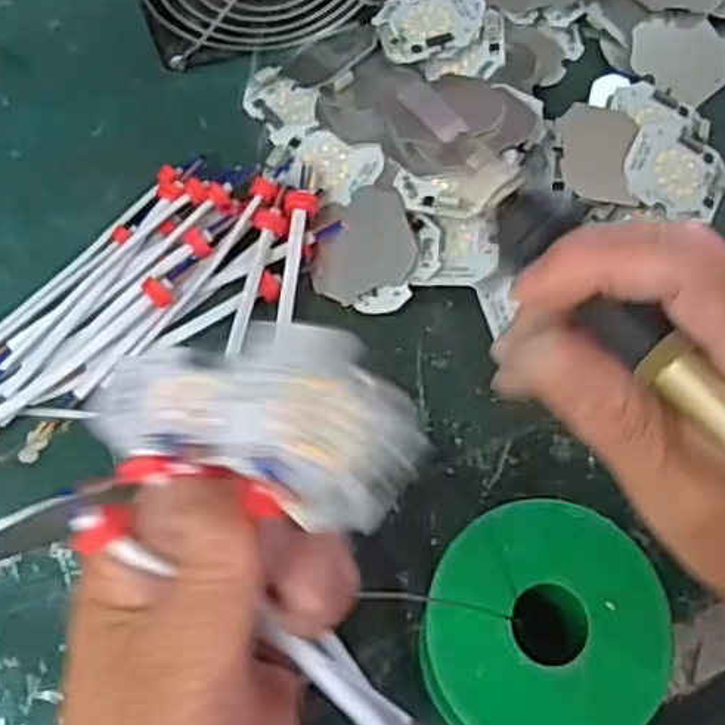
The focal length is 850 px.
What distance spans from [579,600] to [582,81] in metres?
0.246

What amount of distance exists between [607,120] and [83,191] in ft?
0.766

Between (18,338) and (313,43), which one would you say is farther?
(313,43)

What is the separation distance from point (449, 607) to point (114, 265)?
0.197 m

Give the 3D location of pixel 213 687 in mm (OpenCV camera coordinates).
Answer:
(-34, 75, 212)

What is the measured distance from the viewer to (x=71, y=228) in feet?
1.223

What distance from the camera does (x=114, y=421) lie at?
0.222 meters

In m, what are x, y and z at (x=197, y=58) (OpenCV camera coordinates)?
(-0.078, -0.145, 0.396)

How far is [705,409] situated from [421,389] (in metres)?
0.159

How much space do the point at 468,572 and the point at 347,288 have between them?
14.1cm

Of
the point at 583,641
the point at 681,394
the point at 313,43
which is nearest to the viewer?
the point at 681,394

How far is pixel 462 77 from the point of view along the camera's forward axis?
373mm

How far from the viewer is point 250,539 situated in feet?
0.681

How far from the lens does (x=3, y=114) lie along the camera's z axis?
0.394 m

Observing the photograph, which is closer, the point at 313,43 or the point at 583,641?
the point at 583,641

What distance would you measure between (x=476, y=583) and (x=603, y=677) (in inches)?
1.63

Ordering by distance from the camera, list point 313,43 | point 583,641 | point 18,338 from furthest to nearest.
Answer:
point 313,43 → point 18,338 → point 583,641

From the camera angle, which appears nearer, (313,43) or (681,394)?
(681,394)

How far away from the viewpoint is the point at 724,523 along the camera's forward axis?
0.201 metres

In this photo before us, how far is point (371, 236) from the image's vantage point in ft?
1.165

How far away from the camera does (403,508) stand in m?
0.330

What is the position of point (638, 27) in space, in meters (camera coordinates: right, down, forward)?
(0.130, -0.157, 0.378)

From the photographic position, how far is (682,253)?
181mm
